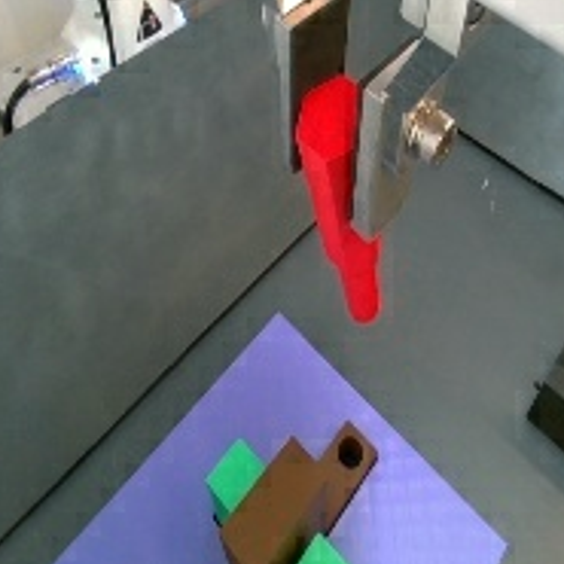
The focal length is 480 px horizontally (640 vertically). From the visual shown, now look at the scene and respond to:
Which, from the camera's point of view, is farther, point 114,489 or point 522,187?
point 522,187

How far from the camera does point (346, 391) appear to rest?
0.396m

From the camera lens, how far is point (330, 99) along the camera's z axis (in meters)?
0.140

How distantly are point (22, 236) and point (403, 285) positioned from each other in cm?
36.7

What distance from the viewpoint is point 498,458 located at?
16.36 inches

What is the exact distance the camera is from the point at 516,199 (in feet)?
1.877

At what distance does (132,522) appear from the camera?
35.3 centimetres

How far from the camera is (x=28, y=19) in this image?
2.622 feet

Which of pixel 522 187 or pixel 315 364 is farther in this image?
pixel 522 187

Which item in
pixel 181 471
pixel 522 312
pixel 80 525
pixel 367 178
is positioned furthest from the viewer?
pixel 522 312

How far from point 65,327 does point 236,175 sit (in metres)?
0.199

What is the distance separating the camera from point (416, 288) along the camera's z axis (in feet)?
1.686

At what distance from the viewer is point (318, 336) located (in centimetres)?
48.9

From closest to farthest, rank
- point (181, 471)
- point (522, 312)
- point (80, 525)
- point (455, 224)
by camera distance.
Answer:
point (181, 471)
point (80, 525)
point (522, 312)
point (455, 224)

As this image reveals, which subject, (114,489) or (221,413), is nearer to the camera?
(221,413)

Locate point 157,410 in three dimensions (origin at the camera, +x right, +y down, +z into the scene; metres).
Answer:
(-0.117, 0.090, 0.459)

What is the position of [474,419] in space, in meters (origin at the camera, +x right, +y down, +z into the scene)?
(0.179, 0.096, 0.435)

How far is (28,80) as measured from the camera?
0.639 metres

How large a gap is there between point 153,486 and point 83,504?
0.094m

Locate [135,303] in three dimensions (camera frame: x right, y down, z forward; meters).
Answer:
(-0.136, 0.015, 0.457)

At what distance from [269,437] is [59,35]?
714 millimetres

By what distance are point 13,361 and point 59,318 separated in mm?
42

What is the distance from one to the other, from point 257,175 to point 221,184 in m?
0.044
